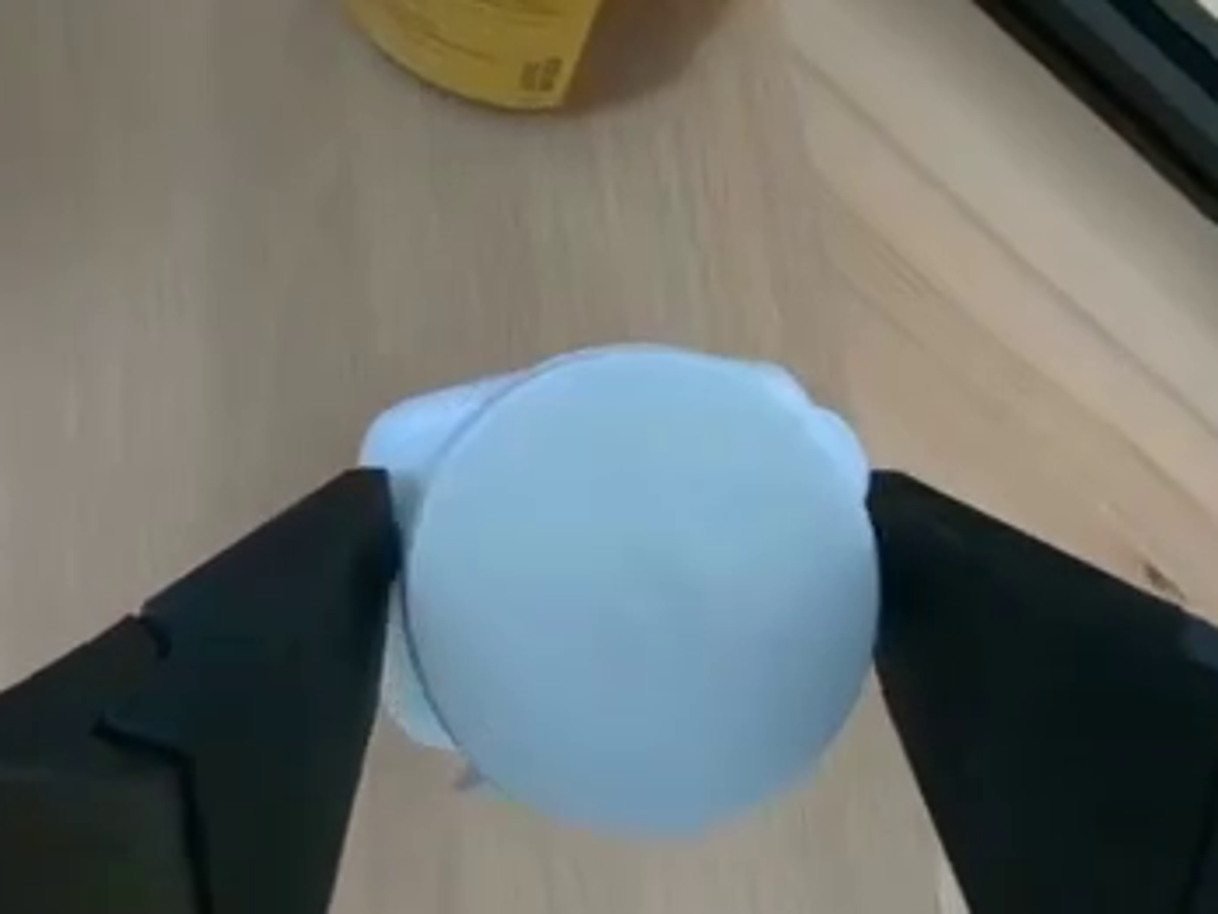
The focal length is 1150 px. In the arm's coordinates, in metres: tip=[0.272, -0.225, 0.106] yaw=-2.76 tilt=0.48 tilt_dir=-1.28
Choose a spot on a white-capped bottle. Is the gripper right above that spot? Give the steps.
White-capped bottle: at (631, 579)
Going straight down, the gripper lands at: (634, 512)
Error right in the image ≈ -0.003 m
Error up in the image ≈ -0.005 m
Image right, in the arm's axes = (cos(yaw), sin(yaw)) = (cos(-2.76), sin(-2.76)) = (-0.928, -0.372)
Image up, in the arm's axes = (-sin(yaw), cos(yaw)) = (0.372, -0.928)
Move = error right · image right + error up · image up = -0.003 · (-0.928, -0.372) + (-0.005) · (0.372, -0.928) = (0.001, 0.006) m
New position = tip + move = (0.272, -0.225) + (0.001, 0.006) = (0.273, -0.219) m
Distance to move = √(0.001² + 0.006²) = 0.006 m
Lined up (within 0.02 m)? 0.006 < 0.02, so yes
